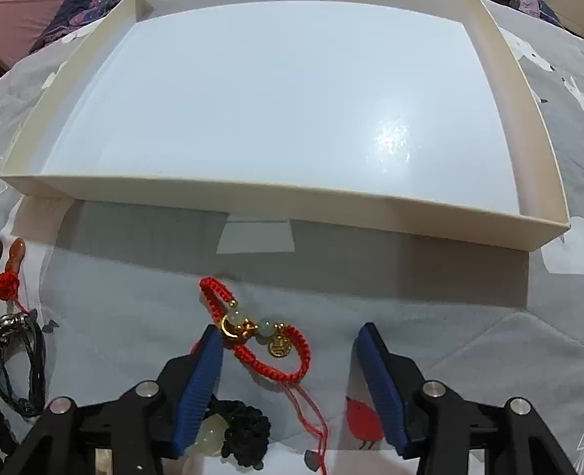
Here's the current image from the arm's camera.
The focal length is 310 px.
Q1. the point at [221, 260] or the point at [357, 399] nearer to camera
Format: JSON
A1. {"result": "point at [357, 399]"}

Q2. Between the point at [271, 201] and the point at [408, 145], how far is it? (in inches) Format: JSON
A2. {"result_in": 3.2}

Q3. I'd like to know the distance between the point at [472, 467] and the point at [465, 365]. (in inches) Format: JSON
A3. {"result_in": 2.0}

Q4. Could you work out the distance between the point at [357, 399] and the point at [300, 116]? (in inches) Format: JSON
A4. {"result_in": 5.6}

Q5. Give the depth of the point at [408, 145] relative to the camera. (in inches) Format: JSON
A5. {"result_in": 5.9}

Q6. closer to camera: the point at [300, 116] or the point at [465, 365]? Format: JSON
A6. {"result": "point at [465, 365]"}

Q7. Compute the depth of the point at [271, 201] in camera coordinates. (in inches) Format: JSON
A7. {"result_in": 4.9}

